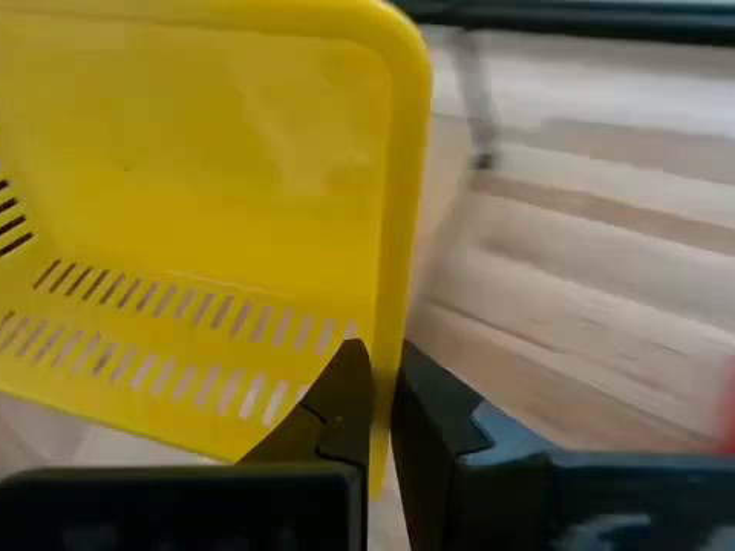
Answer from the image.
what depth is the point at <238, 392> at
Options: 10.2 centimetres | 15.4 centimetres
15.4 centimetres
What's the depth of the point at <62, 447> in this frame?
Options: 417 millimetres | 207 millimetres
417 millimetres
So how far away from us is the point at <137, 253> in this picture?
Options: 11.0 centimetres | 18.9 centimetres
18.9 centimetres
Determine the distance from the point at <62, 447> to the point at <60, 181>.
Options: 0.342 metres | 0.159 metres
0.342 metres
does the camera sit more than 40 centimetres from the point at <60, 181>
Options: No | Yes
No
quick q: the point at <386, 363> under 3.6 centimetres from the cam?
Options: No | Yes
No
